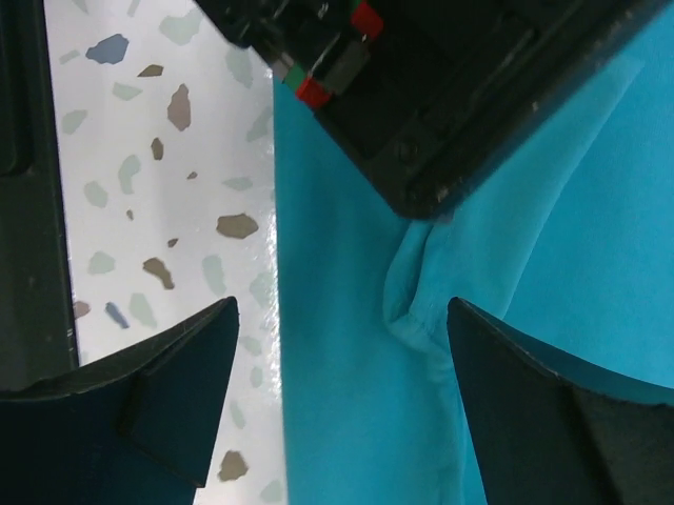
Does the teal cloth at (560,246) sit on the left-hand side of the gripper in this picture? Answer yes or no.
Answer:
no
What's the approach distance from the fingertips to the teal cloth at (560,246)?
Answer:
Close to 4.2 centimeters.
